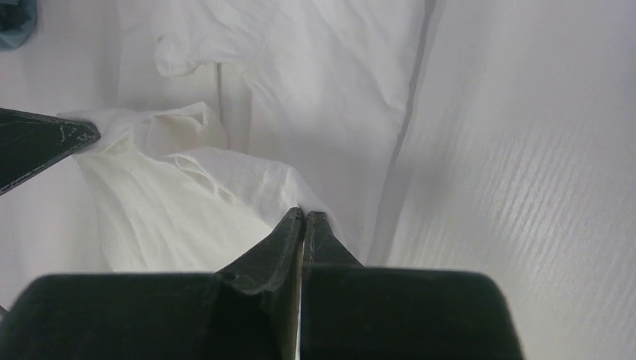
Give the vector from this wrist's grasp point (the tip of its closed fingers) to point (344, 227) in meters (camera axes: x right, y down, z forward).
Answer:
(0.025, 0.014, 0.061)

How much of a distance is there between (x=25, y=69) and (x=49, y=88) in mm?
45

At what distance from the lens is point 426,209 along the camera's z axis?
7.32 inches

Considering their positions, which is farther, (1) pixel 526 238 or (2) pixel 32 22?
(2) pixel 32 22

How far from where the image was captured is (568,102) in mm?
149

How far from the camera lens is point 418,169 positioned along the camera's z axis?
18.4 cm

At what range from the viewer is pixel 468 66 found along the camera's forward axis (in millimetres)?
164

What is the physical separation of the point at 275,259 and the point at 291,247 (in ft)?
0.04

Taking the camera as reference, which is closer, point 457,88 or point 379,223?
point 457,88

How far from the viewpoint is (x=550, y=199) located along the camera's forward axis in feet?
0.52

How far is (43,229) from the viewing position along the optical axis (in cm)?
38.9

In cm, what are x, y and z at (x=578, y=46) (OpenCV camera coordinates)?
(11.9, -6.0, 14.4)

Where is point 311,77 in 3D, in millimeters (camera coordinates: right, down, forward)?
(-2, -63, 201)

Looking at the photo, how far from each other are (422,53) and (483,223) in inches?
3.84

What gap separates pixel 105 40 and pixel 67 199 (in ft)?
0.61

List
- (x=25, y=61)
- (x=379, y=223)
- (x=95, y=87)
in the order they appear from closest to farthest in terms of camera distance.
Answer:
1. (x=379, y=223)
2. (x=95, y=87)
3. (x=25, y=61)

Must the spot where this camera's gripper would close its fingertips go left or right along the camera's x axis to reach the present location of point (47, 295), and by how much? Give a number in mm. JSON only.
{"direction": "left", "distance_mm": 22}

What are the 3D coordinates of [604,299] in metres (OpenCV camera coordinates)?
(0.142, 0.060, 0.156)

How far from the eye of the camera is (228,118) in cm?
23.4

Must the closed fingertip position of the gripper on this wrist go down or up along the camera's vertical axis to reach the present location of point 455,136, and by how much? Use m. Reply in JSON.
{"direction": "up", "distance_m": 0.041}

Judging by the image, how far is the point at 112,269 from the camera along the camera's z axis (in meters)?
0.31

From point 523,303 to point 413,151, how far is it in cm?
10.1

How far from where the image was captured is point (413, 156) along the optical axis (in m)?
0.18

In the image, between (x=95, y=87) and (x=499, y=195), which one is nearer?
(x=499, y=195)

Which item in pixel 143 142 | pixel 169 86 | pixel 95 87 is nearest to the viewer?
pixel 143 142

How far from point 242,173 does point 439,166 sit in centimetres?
11.0

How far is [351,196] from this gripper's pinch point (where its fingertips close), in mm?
63
